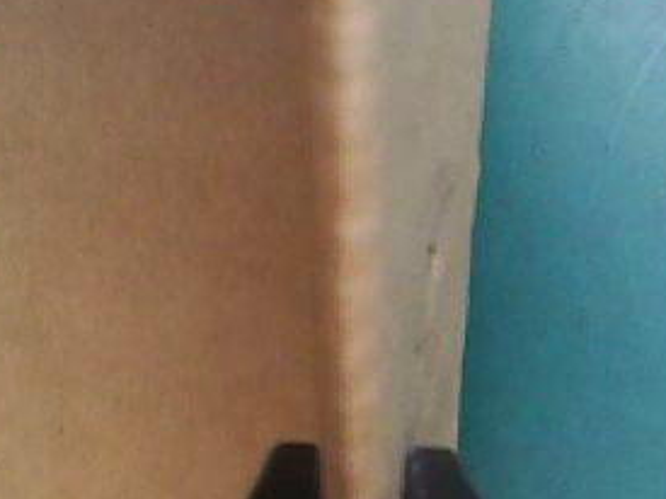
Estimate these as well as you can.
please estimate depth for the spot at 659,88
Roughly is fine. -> The spot at 659,88 sits about 21 centimetres away.
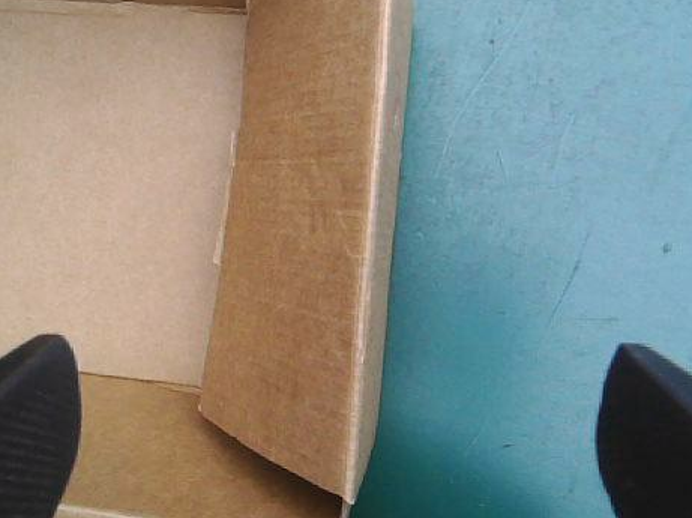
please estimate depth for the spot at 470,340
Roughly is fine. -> The spot at 470,340 sits about 33 centimetres away.
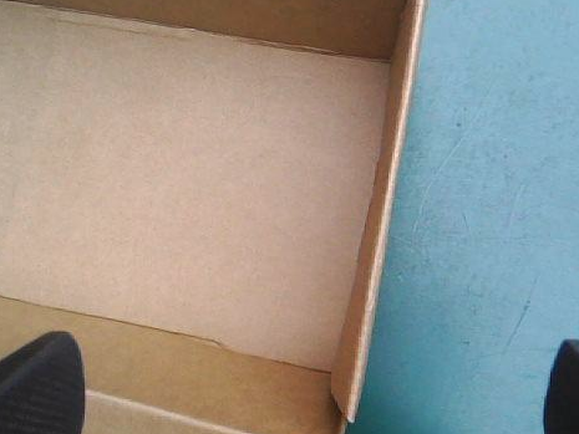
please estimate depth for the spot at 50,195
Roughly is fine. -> The spot at 50,195 sits about 37 centimetres away.
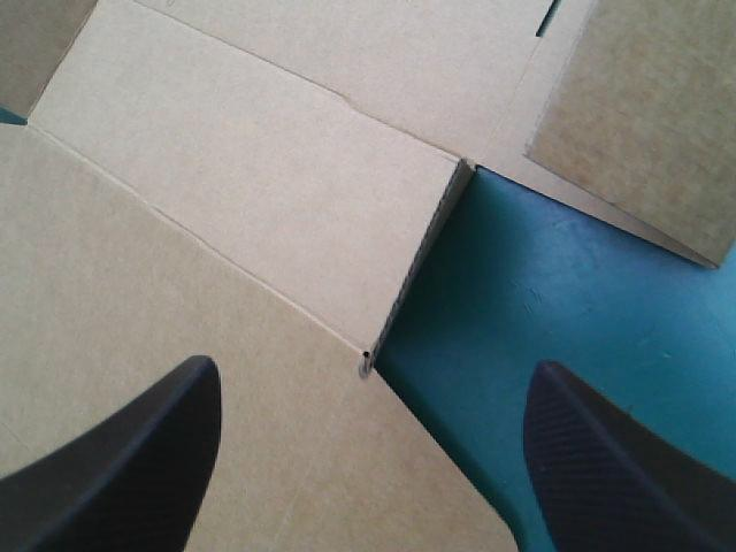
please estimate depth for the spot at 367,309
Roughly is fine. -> The spot at 367,309 sits about 28 centimetres away.
